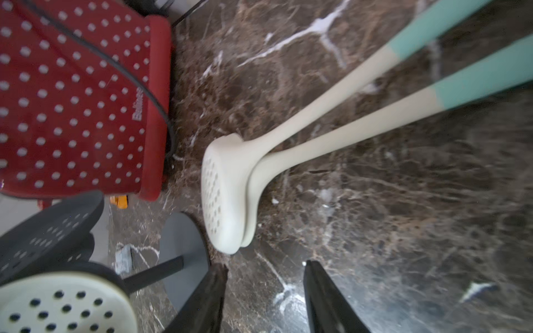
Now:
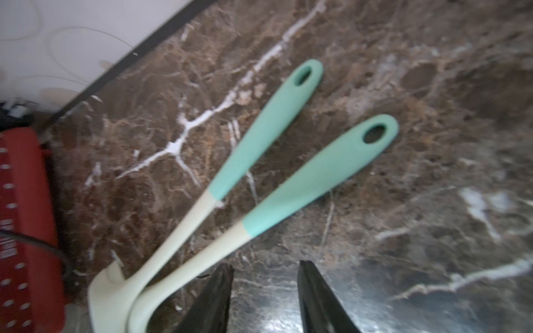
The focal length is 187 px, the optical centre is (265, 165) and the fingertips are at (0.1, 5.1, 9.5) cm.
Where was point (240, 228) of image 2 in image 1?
[426, 94]
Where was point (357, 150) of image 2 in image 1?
out of view
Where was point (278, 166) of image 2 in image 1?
[500, 32]
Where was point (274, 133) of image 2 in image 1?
out of view
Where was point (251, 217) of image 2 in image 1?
[448, 82]
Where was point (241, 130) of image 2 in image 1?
out of view
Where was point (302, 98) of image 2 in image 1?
out of view
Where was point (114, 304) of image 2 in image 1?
[238, 157]
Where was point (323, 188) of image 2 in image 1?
out of view
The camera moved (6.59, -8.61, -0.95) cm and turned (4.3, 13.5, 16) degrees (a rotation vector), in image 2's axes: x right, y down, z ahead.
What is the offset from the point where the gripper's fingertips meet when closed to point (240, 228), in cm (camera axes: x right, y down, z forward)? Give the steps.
In image 1: (426, 94)
Lens distortion: small
Without the rotation = (426, 94) rotated by (-4.3, -13.5, -16) degrees = (340, 89)
Disparity in y = 89 − 228 = -139 px
Pixels from centre = 89 − 165 = -76 px
Depth = (focal length × move down − pixels from centre × move ahead) / disparity = (187 × (-8.61) − (-76) × (-0.95)) / (-139) = (-1610.07 − 72.2) / (-139) = -1682.27 / (-139) = 12.1 cm
Right of the camera ≈ -1.7 cm
Down from the camera ≈ 3.8 cm
From the fingertips = (right, down, depth) − fingertips = (-1.7, 3.8, 12.1) − (0.1, 5.1, 9.5) = (-1.8, -1.3, 2.6) cm
Between the fingers? no
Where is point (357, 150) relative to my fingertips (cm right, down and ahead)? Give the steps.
In image 1: out of view, so can't triangulate
Depth by eye ≈ 10.5 cm
Right of the camera = (x − centre x) × depth / focal length = (357 − 265) × 10.5 / 187 = 5.2 cm
Down from the camera = (y − centre y) × depth / focal length = (150 − 165) × 10.5 / 187 = -0.8 cm
From the fingertips = (right, down, depth) − fingertips = (5.2, -0.8, 10.5) − (0.1, 5.1, 9.5) = (5.1, -5.9, 1.0) cm
Between the fingers? no
